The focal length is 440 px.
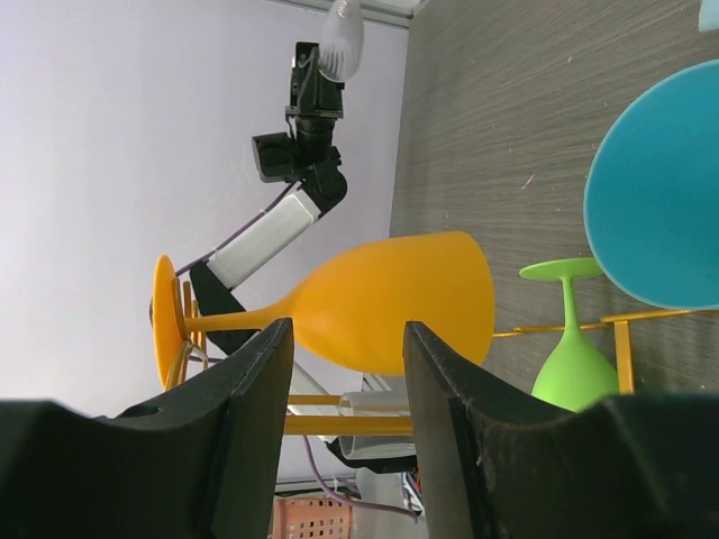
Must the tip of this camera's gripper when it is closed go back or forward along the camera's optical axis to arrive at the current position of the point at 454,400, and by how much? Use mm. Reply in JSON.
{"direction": "back", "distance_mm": 70}

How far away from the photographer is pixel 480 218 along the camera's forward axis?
573mm

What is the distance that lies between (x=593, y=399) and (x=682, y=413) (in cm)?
32.6

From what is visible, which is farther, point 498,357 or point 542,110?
point 498,357

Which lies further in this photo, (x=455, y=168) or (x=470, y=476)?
(x=455, y=168)

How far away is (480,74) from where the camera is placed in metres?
0.593

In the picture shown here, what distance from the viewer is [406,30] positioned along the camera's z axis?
2.910 feet

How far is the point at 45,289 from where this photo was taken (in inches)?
31.58

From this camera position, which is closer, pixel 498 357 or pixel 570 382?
pixel 570 382

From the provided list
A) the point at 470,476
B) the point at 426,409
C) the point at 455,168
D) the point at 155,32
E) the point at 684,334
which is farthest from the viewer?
the point at 155,32

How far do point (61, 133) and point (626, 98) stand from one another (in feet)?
2.804

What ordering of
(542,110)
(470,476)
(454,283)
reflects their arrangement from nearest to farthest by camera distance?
1. (470,476)
2. (454,283)
3. (542,110)

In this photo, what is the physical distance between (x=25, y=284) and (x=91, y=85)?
14.85 inches

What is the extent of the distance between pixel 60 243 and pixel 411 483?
0.751 m

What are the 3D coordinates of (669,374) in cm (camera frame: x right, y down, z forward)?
(23.0, 7.3, 31.8)

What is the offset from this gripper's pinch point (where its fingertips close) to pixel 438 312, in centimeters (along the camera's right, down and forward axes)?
(4.6, 0.2, 7.6)

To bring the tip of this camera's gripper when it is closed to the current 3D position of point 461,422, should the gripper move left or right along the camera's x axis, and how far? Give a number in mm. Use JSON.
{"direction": "right", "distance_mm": 20}

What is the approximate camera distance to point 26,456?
0.111 feet

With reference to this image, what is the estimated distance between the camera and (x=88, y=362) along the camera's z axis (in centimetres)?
84.1

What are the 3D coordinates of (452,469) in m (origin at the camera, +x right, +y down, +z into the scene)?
(0.017, 0.034, 0.076)

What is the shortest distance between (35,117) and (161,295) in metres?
0.773

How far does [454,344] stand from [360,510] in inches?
35.40

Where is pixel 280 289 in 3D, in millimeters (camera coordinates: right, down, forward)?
(-153, 30, 922)

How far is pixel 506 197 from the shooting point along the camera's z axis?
0.521 meters

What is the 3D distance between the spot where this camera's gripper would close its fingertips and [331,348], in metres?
0.085

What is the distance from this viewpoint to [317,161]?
0.679m

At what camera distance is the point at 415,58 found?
0.817 metres
